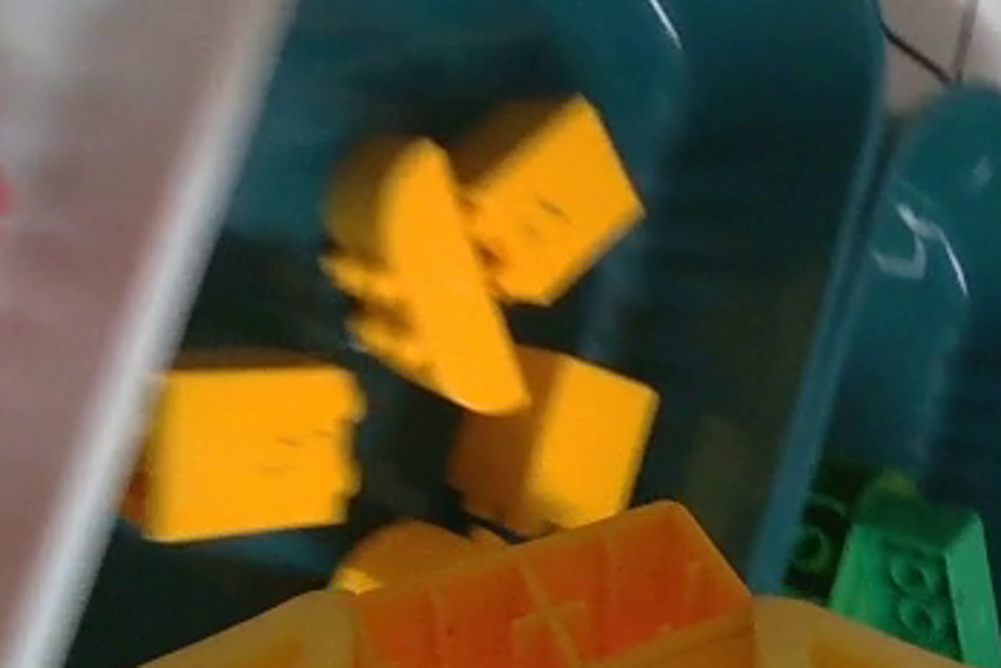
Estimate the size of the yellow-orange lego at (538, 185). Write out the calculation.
Real span ≈ 4.4 cm
Opposite edges: (501, 111), (581, 270)
Span in the image = sqrt((581 - 501)^2 + (270 - 111)^2) = 178 px
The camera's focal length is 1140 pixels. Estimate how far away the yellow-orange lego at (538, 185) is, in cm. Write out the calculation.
Distance = focal length * real span / span in the image = 1140 * 4.4 / 178 = 28.2 cm
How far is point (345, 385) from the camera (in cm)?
22.9
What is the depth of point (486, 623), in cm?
8.9
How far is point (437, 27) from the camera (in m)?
0.274
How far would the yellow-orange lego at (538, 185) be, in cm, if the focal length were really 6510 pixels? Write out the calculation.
Distance = focal length * real span / span in the image = 6510 * 4.4 / 178 = 160.9 cm
